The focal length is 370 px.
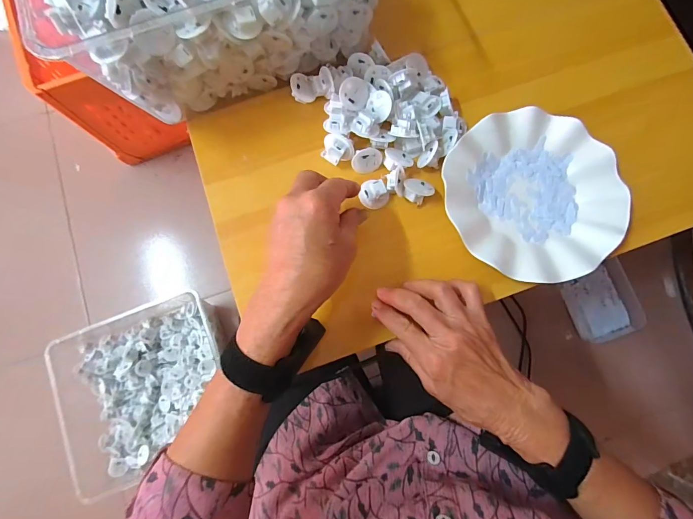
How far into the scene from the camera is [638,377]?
0.903 metres

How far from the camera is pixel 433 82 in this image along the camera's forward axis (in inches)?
15.79

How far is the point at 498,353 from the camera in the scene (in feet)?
1.063

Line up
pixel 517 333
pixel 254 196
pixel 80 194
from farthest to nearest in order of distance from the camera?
pixel 80 194 → pixel 517 333 → pixel 254 196

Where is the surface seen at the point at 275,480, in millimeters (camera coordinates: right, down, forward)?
(-78, 246, 431)

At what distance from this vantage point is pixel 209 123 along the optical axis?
41.6 centimetres

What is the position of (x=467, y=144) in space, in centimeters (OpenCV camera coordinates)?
(13.0, -12.3, 38.0)

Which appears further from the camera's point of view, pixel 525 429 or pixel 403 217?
pixel 403 217

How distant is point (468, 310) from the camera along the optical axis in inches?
13.19

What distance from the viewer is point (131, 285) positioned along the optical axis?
1.011 metres

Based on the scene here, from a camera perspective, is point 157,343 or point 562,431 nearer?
point 562,431

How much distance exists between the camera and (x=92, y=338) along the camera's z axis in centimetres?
78.9

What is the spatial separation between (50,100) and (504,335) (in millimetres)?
1033

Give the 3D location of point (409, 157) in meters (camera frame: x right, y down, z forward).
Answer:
(0.069, -0.111, 0.391)

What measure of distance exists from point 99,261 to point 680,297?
145.3 cm

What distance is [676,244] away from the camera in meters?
0.878

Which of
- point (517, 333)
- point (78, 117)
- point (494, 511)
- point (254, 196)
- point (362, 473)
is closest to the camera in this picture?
point (494, 511)

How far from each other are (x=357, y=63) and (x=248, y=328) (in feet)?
1.015

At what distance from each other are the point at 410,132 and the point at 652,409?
0.981 meters

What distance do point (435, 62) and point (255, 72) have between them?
0.209 m

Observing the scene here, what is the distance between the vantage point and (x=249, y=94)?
41.8 centimetres

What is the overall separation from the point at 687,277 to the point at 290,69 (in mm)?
1039

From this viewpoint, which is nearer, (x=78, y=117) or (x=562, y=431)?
(x=562, y=431)
